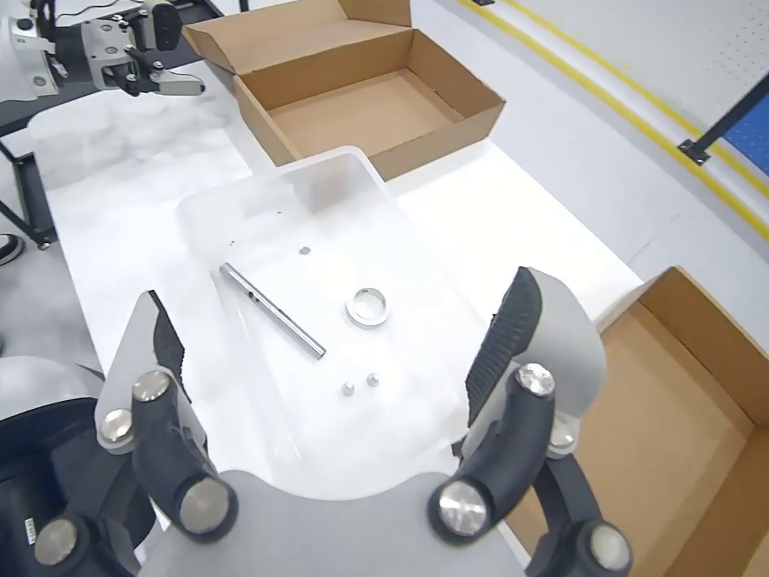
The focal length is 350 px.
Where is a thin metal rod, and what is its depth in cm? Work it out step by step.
Pixel: (228, 269)
Edge pixels: (222, 265), (323, 355)
Size in pixels = sqrt((323 - 222)^2 + (355 - 265)^2) = 135 px
Actual size ≈ 14.8 cm
Depth = focal length * actual size / size in pixels = 350 * 14.8 / 135 = 38.4 cm
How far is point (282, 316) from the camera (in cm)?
36.4
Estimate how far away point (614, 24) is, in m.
1.466
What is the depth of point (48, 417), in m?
0.563
